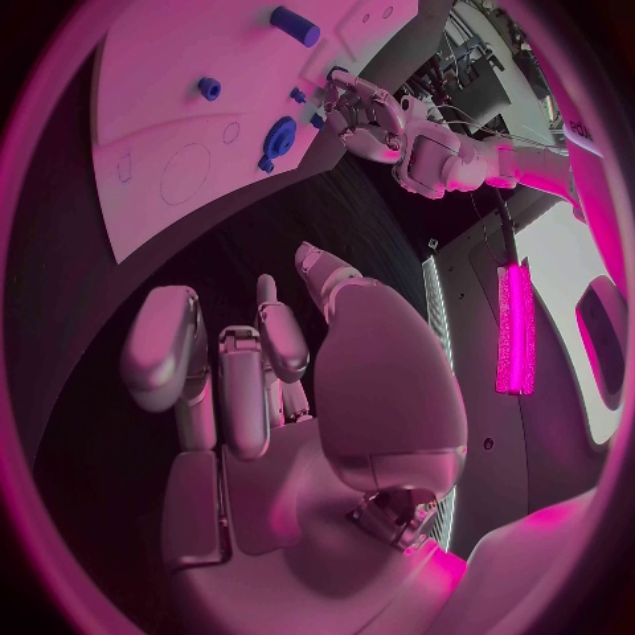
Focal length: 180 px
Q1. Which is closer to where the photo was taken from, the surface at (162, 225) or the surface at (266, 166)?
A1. The surface at (162, 225)

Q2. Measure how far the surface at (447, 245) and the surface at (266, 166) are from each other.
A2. 2912mm

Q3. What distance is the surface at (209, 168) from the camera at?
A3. 161mm

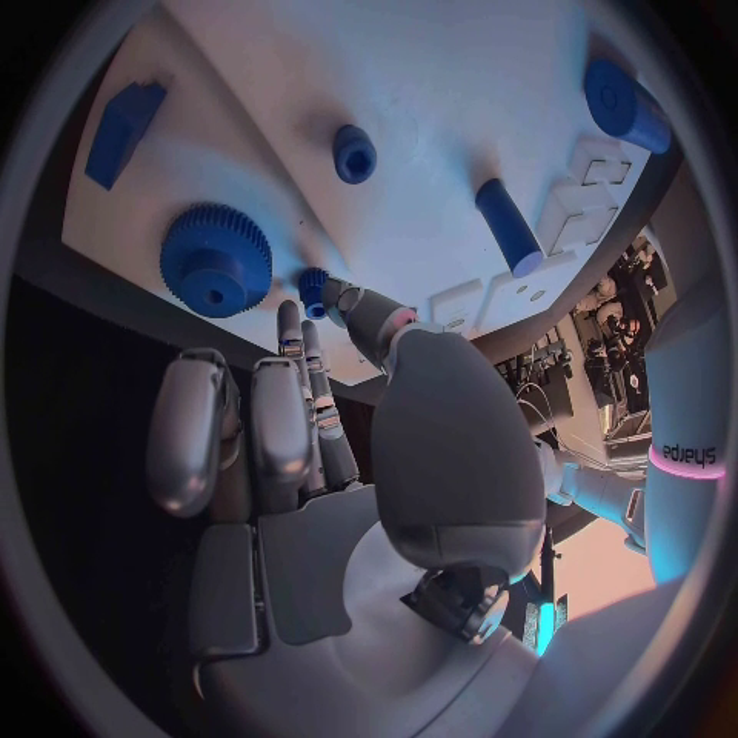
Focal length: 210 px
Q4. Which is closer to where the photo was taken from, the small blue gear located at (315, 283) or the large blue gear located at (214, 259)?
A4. The large blue gear

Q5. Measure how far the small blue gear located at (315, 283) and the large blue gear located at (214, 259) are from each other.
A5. 59mm

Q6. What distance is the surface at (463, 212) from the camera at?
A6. 92mm

